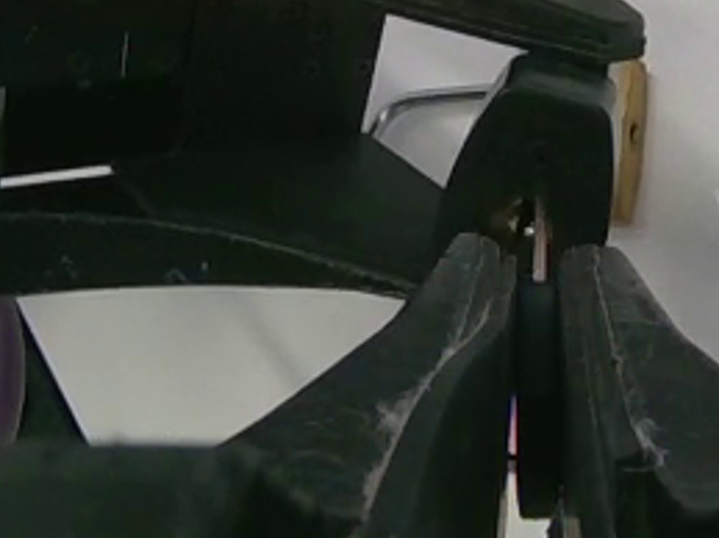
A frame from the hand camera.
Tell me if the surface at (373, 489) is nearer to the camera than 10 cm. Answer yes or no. yes
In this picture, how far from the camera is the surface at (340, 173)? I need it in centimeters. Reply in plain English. Relative to the camera, the surface at (340, 173) sits at a depth of 25.4 cm.
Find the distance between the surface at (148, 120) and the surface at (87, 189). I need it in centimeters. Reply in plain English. Measured point to point, the surface at (148, 120) and the surface at (87, 189) are 2.4 cm apart.
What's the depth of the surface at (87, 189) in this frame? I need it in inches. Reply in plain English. The camera sees the surface at (87, 189) at a depth of 9.1 in.
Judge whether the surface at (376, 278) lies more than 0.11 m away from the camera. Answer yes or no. yes
